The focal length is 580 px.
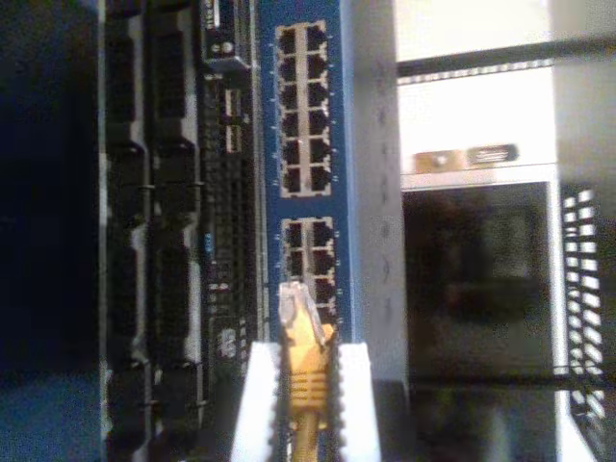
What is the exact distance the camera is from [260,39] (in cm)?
30.1

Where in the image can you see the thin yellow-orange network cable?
(305,380)

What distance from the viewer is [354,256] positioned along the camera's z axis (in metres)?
0.298

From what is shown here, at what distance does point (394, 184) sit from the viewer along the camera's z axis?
444 millimetres

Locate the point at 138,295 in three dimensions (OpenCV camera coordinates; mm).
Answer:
(-91, 34, 302)

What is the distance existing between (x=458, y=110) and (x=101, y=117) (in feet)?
3.181

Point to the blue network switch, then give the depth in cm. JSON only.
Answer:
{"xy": [306, 144], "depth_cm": 29.8}

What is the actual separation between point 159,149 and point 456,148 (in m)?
0.949

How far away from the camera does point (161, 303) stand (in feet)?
0.982

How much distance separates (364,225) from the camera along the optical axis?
0.326 meters

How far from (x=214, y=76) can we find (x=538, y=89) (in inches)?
38.85

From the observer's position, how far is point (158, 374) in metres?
0.301

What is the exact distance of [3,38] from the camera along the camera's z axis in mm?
328

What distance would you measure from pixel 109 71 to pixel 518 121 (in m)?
0.974

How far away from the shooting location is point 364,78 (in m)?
0.343

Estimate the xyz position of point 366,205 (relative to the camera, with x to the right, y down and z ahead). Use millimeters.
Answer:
(29, -13, 331)
